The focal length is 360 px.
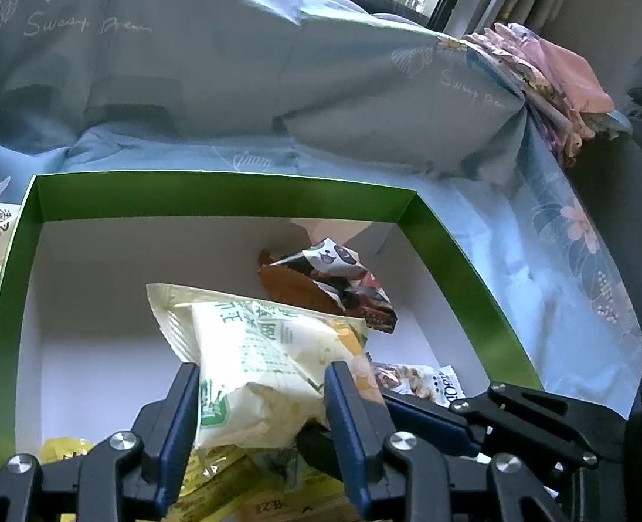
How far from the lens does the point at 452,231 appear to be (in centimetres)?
39.8

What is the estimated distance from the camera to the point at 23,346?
0.121 metres

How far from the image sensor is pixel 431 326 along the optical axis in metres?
0.264

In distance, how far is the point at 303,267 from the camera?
0.625ft

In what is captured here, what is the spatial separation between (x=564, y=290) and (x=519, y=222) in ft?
0.420

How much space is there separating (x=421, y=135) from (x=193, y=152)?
1.120ft

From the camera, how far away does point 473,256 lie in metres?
0.375

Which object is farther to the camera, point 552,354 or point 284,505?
point 552,354

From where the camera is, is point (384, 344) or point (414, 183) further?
point (414, 183)

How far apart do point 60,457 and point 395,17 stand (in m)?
0.720

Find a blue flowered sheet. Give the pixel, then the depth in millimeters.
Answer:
[209,74], 361 millimeters

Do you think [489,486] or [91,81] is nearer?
[489,486]

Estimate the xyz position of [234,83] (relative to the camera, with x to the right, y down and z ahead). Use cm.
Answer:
(-9.4, -21.0, 37.8)

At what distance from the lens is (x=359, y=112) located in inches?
17.96

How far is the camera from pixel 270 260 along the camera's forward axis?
261 millimetres

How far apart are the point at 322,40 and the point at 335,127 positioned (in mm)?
118

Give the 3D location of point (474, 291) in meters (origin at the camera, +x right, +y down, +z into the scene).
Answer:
(0.105, 0.019, 0.228)

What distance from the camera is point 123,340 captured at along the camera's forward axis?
0.179 metres
